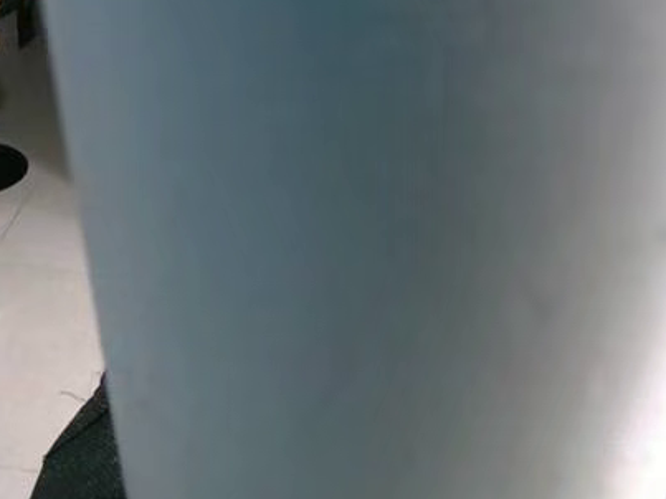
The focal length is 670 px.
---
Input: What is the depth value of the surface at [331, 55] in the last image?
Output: about 4.1 centimetres
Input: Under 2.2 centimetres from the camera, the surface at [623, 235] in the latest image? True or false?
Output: false
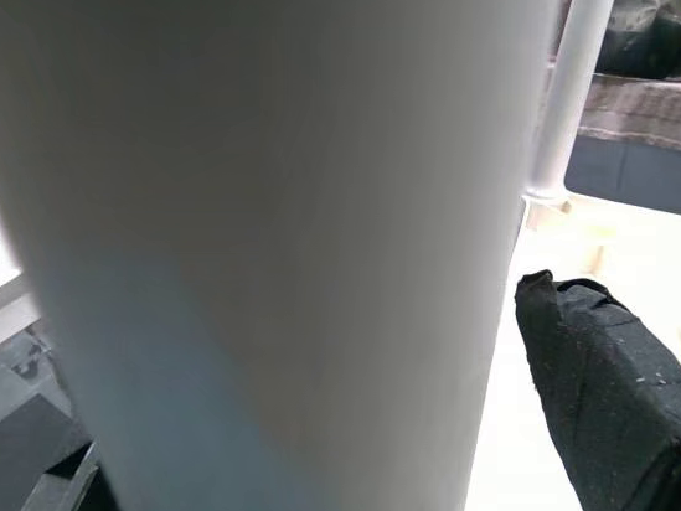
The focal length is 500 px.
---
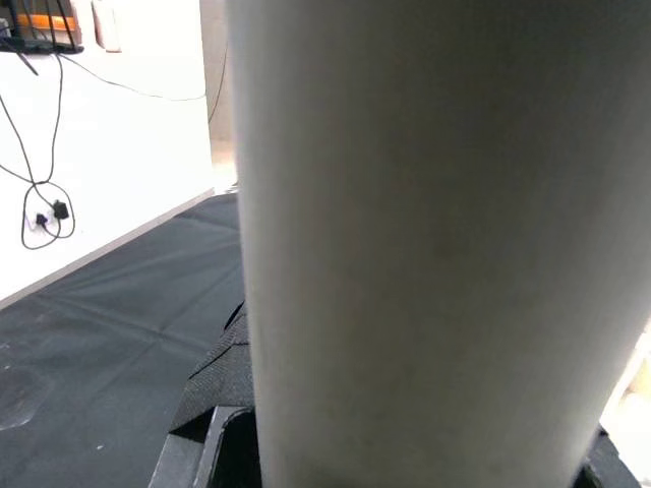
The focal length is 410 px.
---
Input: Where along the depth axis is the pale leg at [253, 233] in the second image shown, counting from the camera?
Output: about 4.0 centimetres
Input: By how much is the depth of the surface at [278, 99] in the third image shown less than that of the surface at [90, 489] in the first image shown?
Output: 2.4 centimetres
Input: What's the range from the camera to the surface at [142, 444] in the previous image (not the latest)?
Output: about 5.4 centimetres
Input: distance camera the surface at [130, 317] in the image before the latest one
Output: about 4.5 centimetres
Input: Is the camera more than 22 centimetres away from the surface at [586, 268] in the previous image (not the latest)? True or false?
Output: true
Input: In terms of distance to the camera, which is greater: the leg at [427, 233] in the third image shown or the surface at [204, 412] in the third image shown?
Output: the surface at [204, 412] in the third image shown
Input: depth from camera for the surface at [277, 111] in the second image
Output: about 3.7 centimetres
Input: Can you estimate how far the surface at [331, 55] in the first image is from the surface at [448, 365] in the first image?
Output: about 2.4 centimetres
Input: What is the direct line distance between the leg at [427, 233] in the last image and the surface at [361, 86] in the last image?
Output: about 1.5 centimetres
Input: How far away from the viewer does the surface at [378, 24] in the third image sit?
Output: about 3.5 centimetres
